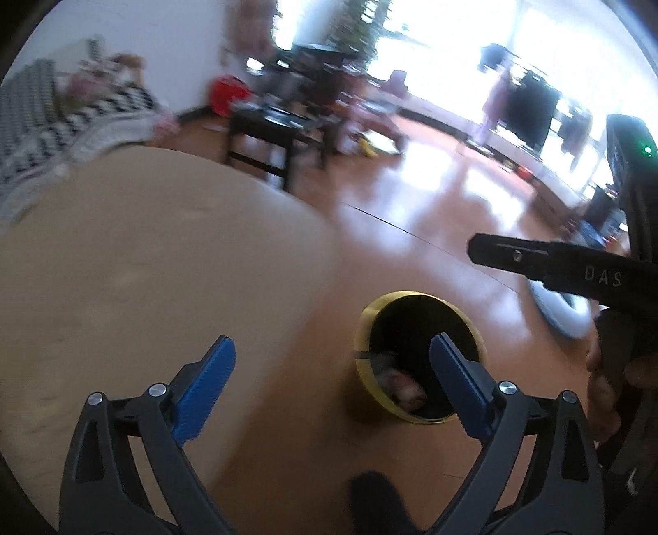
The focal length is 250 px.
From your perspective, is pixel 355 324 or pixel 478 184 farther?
pixel 478 184

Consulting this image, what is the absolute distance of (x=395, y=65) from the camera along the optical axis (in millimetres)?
2096

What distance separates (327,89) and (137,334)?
151.2 cm

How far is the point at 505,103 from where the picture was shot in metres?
1.427

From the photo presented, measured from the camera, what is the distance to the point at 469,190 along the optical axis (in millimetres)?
1474

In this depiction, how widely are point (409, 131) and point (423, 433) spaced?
2.401 meters

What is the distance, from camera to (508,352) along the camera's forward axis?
2.290ft

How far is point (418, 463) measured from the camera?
1.463 ft

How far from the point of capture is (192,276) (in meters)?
0.183

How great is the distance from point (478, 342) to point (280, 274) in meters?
0.408

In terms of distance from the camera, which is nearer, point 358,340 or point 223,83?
point 358,340

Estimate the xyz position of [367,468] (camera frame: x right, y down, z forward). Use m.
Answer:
(0.084, 0.452, 0.434)

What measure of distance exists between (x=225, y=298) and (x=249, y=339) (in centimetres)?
3.9

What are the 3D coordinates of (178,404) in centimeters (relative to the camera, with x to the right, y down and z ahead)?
(-4.8, 4.3, 6.0)

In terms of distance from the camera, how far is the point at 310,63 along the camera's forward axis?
3.516 feet

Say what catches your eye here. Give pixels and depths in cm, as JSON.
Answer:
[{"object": "round beige table", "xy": [144, 267], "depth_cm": 17.8}]

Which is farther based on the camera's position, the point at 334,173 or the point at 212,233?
the point at 334,173

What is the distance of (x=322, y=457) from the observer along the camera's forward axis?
442 mm
